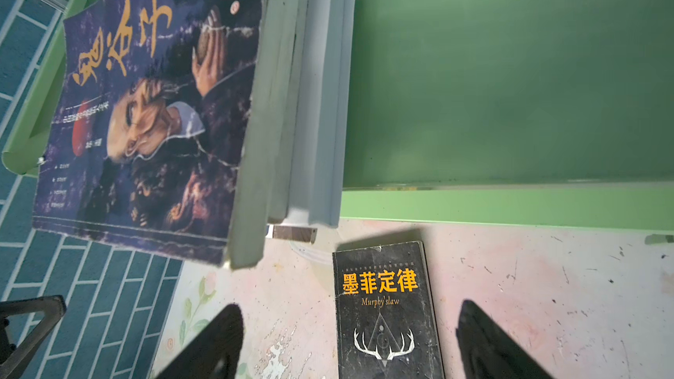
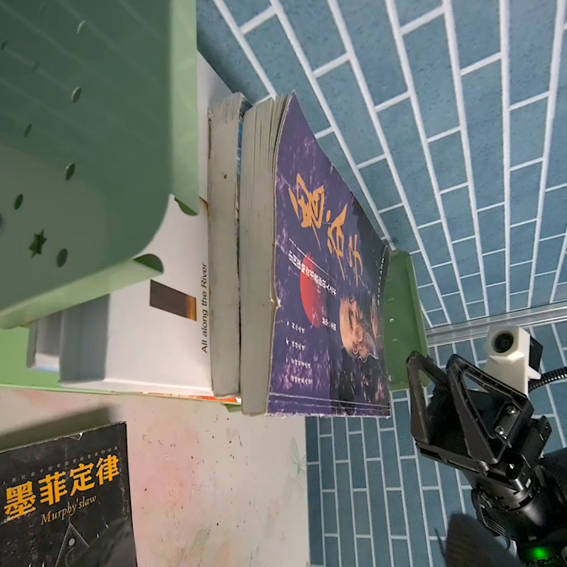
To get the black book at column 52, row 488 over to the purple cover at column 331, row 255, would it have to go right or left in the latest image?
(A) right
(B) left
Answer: A
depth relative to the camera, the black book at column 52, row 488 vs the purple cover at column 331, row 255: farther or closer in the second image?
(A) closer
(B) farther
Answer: B
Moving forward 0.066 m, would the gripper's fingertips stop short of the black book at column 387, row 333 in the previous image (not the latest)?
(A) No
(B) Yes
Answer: B
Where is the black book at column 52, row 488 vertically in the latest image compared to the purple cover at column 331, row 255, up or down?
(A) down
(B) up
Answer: A
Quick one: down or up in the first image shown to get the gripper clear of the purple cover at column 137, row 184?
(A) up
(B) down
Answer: B
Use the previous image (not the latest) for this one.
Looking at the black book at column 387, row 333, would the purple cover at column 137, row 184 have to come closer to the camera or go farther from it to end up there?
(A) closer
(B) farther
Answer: B
